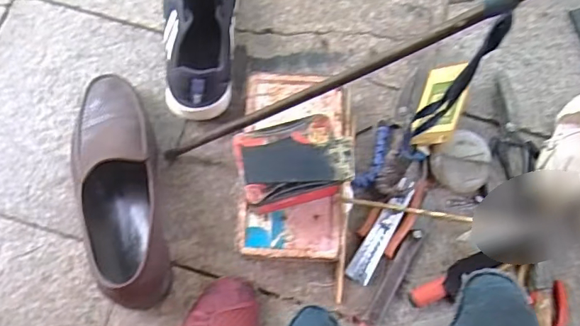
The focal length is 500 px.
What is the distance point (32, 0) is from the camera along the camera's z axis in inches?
27.41

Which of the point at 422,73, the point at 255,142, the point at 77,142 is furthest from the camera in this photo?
the point at 422,73

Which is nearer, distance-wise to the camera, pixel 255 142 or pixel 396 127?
pixel 255 142

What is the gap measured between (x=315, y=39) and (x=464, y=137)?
24.0 cm

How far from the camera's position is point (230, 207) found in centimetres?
62.7

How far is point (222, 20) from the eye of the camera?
599 millimetres

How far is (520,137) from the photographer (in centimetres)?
64.8

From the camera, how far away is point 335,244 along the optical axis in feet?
1.870

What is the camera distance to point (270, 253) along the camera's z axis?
56.8 centimetres

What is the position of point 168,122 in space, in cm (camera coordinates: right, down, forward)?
(-15.9, -5.2, 65.4)

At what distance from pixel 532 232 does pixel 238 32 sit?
45.8cm

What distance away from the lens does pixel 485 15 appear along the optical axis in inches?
15.24

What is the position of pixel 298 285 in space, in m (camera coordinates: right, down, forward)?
(0.010, 0.148, 0.604)

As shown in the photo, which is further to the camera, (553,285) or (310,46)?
(310,46)

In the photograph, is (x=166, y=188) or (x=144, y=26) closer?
(x=166, y=188)

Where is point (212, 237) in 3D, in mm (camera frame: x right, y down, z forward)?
(-95, 91, 615)

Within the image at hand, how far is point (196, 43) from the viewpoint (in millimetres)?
597

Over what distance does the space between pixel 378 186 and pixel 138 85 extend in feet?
1.119

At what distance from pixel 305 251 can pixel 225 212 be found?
0.396ft

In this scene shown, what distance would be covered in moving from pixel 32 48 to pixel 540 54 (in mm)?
694

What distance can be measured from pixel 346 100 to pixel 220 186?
192 millimetres

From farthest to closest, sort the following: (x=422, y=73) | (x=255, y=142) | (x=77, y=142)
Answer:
(x=422, y=73) > (x=77, y=142) > (x=255, y=142)

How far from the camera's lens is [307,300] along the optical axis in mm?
600
